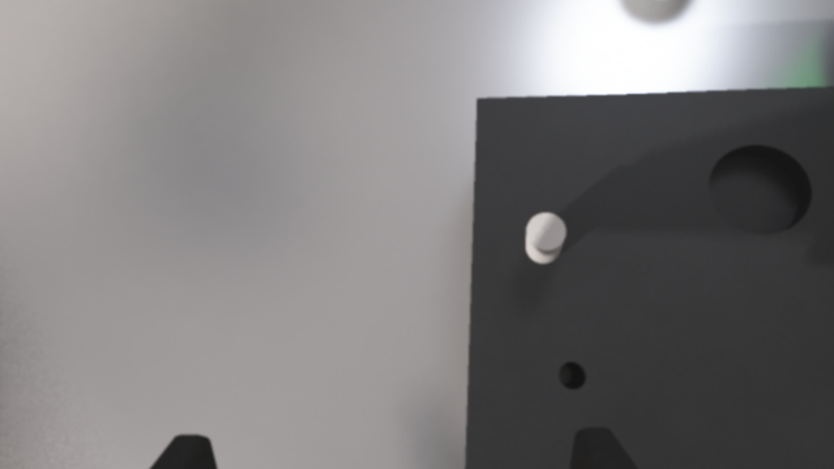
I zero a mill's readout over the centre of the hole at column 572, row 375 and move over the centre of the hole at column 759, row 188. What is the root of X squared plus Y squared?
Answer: about 75 millimeters
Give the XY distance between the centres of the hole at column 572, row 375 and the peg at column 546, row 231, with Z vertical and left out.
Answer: about 38 millimeters
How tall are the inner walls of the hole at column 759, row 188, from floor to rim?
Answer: about 8 millimeters
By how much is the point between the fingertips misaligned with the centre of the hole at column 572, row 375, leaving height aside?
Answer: about 40 millimeters
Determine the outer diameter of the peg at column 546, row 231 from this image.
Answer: about 10 millimeters
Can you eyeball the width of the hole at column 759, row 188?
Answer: about 27 millimeters
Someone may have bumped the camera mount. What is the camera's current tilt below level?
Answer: about 73°
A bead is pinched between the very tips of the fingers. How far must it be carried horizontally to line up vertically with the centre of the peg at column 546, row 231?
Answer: about 60 millimeters
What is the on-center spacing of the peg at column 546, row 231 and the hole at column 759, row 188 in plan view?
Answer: about 63 millimeters
